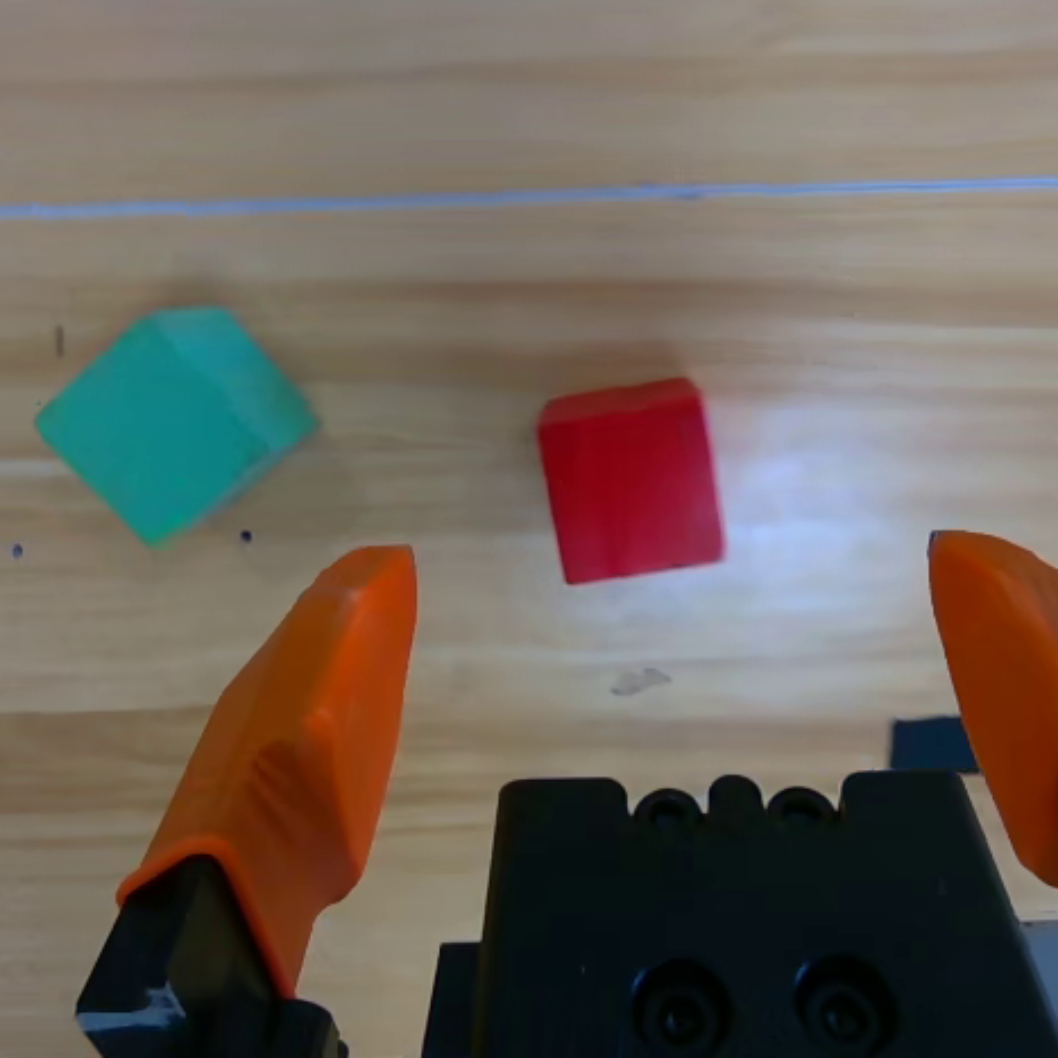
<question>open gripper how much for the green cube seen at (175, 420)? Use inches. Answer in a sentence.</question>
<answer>To fit around the green cube seen at (175, 420), the fingers should spread 2.1 inches.</answer>
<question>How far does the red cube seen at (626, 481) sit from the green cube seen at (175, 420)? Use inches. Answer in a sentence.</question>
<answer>The direct distance between the green cube seen at (175, 420) and the red cube seen at (626, 481) works out to 4.2 inches.</answer>
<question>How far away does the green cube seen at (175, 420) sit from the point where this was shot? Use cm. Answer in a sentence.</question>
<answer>Seen from the camera, the green cube seen at (175, 420) lies at a depth of 20.5 centimeters.</answer>
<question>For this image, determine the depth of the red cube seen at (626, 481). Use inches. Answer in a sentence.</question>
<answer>The z-distance from the camera to the red cube seen at (626, 481) is 8.3 inches.</answer>
